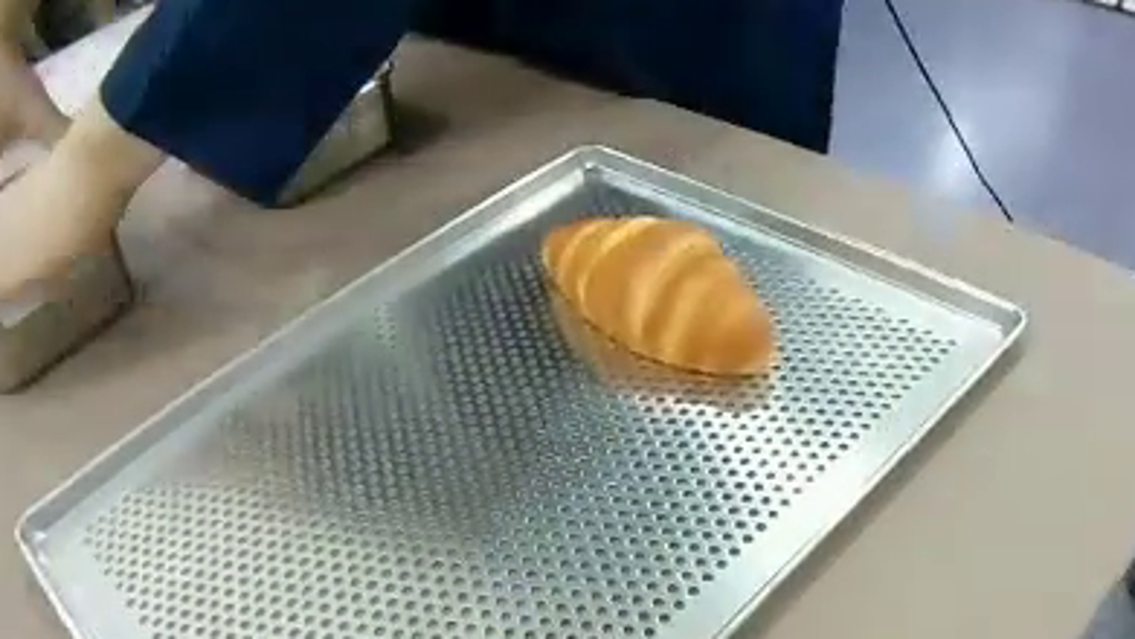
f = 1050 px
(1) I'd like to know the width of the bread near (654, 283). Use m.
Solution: 0.066 m
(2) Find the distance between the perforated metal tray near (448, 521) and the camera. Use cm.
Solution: 43.1 cm
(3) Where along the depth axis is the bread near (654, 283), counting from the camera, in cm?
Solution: 47.1 cm
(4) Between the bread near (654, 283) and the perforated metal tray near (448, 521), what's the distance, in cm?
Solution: 14.1 cm
